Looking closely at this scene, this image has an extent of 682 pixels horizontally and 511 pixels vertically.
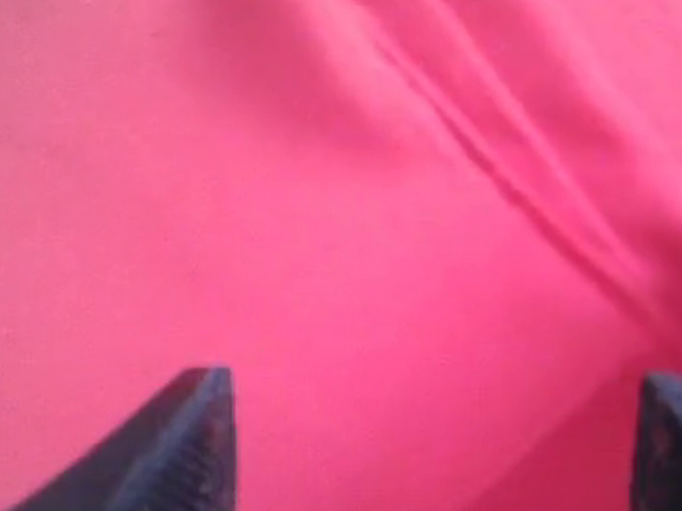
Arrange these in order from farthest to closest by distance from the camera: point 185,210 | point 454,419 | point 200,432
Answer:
point 185,210, point 454,419, point 200,432

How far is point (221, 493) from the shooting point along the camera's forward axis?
115mm

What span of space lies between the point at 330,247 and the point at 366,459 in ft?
0.227

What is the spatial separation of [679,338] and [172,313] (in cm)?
16.0

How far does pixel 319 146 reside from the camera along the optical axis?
1.060 ft

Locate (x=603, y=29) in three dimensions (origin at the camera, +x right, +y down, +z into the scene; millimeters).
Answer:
(99, -86, 340)

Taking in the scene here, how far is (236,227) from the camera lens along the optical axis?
0.311 m

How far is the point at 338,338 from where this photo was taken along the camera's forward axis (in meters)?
0.294

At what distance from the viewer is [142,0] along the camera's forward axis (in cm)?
35.1

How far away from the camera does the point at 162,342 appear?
0.296 metres

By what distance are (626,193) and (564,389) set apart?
0.074m

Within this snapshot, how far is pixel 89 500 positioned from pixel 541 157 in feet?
0.835

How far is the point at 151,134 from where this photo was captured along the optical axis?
0.327m

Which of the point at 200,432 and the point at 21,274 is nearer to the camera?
the point at 200,432

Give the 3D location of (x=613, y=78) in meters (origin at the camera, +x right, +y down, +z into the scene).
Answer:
(0.100, -0.065, 0.331)

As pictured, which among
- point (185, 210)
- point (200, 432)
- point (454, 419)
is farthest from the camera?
point (185, 210)

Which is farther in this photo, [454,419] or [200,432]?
[454,419]

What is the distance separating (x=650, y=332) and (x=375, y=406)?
90mm

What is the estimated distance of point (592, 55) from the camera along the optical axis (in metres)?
0.335

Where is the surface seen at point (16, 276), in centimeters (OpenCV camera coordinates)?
(-10.1, 0.6, 30.7)

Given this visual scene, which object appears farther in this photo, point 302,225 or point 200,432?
point 302,225

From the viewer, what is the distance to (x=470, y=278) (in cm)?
30.1

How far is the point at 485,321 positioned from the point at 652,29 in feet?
0.449
